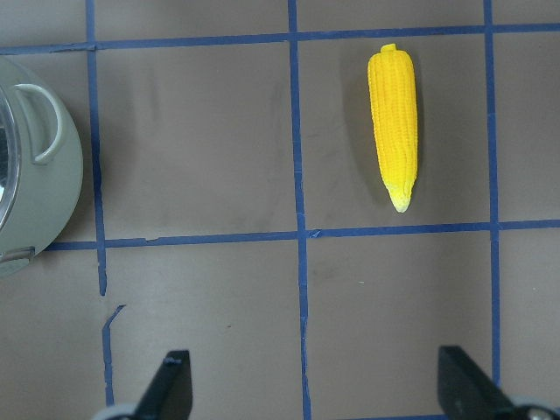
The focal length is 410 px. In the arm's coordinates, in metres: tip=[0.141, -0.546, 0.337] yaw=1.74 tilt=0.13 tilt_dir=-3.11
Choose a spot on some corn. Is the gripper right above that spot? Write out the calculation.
Corn: pixel (389, 67)
Going straight down, the gripper lands at: (290, 264)
Gap right in the image ~ 0.113 m
Gap up in the image ~ 0.219 m
Image right, in the arm's axes = (cos(yaw), sin(yaw)) = (cos(1.74), sin(1.74)) = (-0.168, 0.986)
Image up, in the arm's axes = (-sin(yaw), cos(yaw)) = (-0.986, -0.168)
Move = gap right * image right + gap up * image up = 0.113 * (-0.168, 0.986) + 0.219 * (-0.986, -0.168) = (-0.235, 0.075) m
Goal = tip + move = (0.141, -0.546) + (-0.235, 0.075) = (-0.094, -0.471) m
Distance to move = sqrt((-0.235)**2 + 0.075**2) = 0.247 m
Lined up (within 0.02 m)? 0.247 >= 0.02, so no
